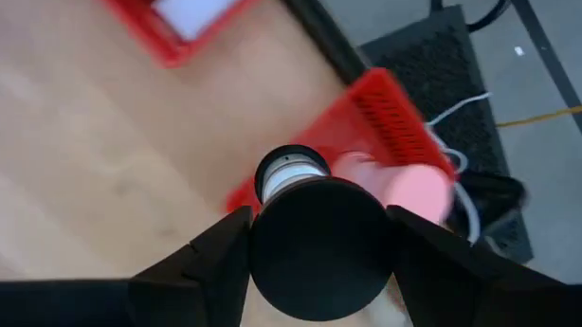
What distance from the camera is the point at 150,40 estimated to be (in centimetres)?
19.1

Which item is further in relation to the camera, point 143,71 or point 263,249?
point 143,71

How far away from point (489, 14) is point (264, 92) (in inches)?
49.99

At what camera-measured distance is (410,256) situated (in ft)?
0.278

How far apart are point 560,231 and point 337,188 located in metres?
1.979

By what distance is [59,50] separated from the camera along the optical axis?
8.94 inches

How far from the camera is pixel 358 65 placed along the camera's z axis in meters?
0.262

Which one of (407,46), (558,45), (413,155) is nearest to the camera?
(413,155)

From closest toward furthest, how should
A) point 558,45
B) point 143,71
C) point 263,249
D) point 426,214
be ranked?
point 263,249
point 426,214
point 143,71
point 558,45

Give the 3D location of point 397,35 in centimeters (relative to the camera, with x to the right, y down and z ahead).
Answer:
(20.5, -24.7, 59.3)

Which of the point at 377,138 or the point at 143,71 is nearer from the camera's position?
the point at 143,71

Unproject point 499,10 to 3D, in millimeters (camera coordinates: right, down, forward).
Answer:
(770, -565, 1134)

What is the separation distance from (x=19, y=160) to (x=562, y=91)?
1.907 meters

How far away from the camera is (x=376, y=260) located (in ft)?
0.334

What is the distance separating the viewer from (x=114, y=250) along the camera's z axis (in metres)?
0.252

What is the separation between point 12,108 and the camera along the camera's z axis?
0.225 metres

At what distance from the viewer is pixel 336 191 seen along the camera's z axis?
97 millimetres

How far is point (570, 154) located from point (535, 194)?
10.42 inches

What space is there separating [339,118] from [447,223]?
0.534 ft

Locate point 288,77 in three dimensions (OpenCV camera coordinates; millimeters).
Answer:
(-2, -75, 267)

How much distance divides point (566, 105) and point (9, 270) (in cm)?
195.1

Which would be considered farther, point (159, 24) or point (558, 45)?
point (558, 45)

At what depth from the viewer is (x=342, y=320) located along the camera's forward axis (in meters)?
0.307
